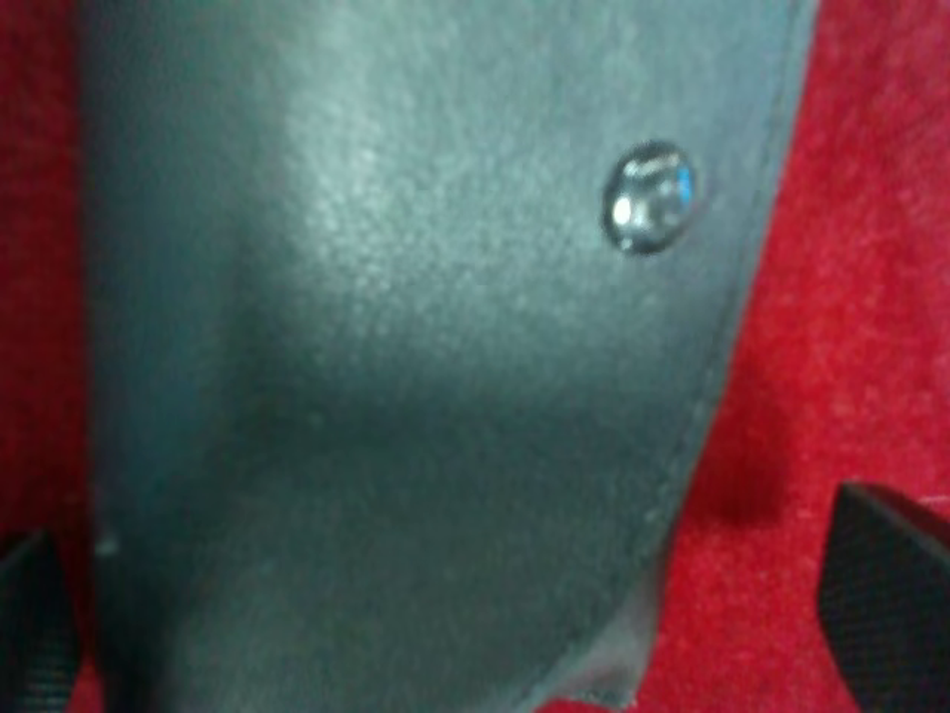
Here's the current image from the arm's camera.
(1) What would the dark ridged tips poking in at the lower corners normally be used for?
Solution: They are normally used for gripping and holding objects.
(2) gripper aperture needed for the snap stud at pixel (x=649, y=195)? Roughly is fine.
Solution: 1 centimeter
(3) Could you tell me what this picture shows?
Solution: It's a blurry close-up of a dark grey, leathery-looking item with a shiny round stud, lying on red fabric, with dark ridged gripper fingertips at the lower edges.
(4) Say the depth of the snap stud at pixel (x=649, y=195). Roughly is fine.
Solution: 8 centimeters
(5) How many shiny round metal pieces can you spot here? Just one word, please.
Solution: One
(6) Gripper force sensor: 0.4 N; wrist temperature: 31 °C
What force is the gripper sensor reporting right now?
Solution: 0.4 N
